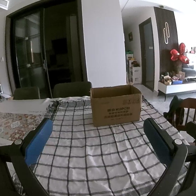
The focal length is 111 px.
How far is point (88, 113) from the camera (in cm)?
63.6
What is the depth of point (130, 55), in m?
4.187
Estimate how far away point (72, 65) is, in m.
1.800
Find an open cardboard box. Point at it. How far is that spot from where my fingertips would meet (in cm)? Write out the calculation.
Where the fingertips would meet: at (97, 115), depth ≈ 13.1 cm
Open cardboard box: at (115, 107), depth ≈ 47.5 cm
Forward = object depth - fingertip depth = 47.5 - 13.1 = 34.4 cm
Right of the fingertips ≈ 7.9 cm
Down from the fingertips ≈ 5.3 cm
Distance = √(forward² + right² + down²) = √(34.4² + 7.9² + 5.3²) = 35.7 cm
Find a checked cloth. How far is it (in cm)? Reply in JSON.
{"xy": [92, 153], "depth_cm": 34.3}
